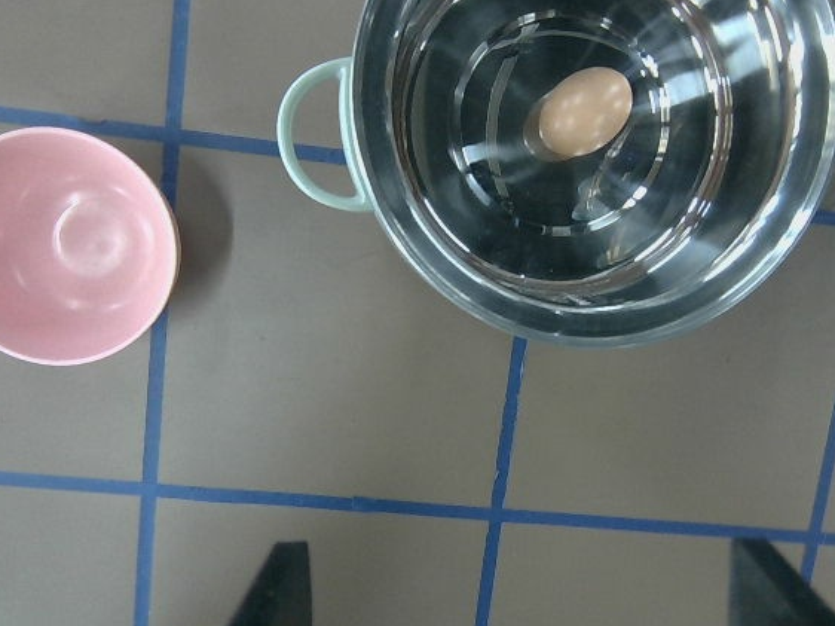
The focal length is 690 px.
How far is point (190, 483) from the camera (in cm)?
46.2
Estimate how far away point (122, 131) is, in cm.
42.7
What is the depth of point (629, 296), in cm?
38.2
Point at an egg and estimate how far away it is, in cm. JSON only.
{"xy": [584, 112], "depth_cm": 37.3}
